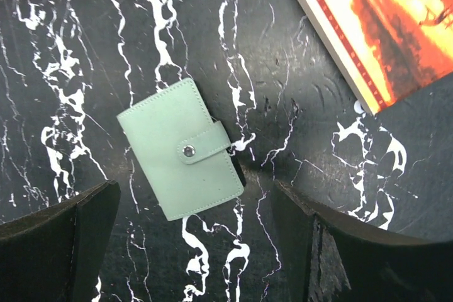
What's the depth to the card holder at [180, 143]? Roughly is fine.
Roughly 22 cm
Is the card holder found on the right side of the jaws from the camera's view?
No
